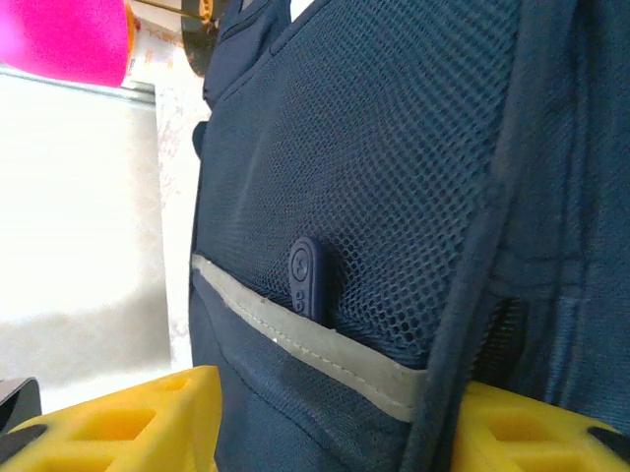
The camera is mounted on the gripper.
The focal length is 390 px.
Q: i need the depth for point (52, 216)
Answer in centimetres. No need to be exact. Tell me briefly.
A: The distance between the lens and point (52, 216) is 63 cm.
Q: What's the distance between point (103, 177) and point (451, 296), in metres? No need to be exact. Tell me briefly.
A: From point (103, 177) to point (451, 296) it is 0.75 m.
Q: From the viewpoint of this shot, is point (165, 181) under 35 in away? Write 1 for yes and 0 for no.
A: 1
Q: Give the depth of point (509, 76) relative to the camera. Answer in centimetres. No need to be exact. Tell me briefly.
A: Point (509, 76) is at a depth of 7 cm.
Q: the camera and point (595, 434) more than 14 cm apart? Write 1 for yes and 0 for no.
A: 0
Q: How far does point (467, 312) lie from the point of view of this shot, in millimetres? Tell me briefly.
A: Along the camera's viewing axis, point (467, 312) is 67 mm out.
